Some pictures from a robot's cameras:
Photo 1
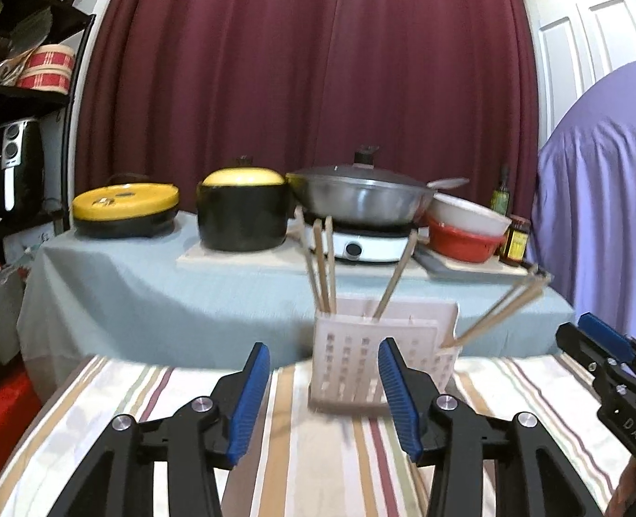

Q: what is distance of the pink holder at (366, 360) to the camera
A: The pink holder at (366, 360) is at a depth of 303 mm.
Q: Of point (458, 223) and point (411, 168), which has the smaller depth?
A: Checking point (458, 223) against point (411, 168), the one with less depth is point (458, 223).
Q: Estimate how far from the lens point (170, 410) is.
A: The distance between the camera and point (170, 410) comes out to 294 mm.
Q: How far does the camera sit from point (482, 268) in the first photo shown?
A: Relative to the camera, point (482, 268) in the first photo shown sits at a depth of 587 mm.
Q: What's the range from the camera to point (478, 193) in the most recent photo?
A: From the lens, point (478, 193) in the most recent photo is about 957 mm away.
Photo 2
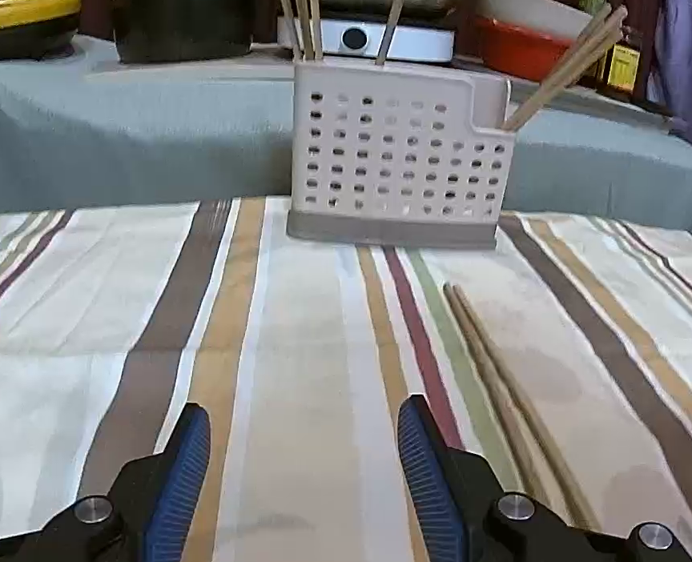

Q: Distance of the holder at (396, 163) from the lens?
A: Looking through the camera, the holder at (396, 163) is about 378 mm away.
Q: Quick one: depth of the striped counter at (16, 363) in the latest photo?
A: The depth of the striped counter at (16, 363) in the latest photo is 232 mm.
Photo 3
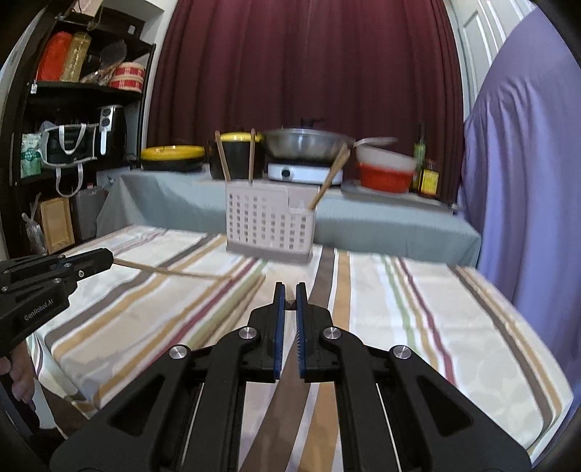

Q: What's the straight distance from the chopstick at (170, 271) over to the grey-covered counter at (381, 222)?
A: Straight-line distance, the chopstick at (170, 271) to the grey-covered counter at (381, 222): 491 mm.
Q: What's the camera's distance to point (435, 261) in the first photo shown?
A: The distance between the lens and point (435, 261) in the first photo shown is 588 mm.
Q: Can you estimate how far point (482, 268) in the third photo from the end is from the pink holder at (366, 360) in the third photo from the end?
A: In the real scene, the pink holder at (366, 360) in the third photo from the end and point (482, 268) in the third photo from the end are separated by 446 mm, point to point.
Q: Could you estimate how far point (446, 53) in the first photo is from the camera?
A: The image puts point (446, 53) in the first photo at a depth of 771 mm.
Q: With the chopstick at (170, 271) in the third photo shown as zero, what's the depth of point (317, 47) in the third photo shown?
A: The difference in camera distance, point (317, 47) in the third photo shown minus the chopstick at (170, 271) in the third photo shown, is 461 mm.
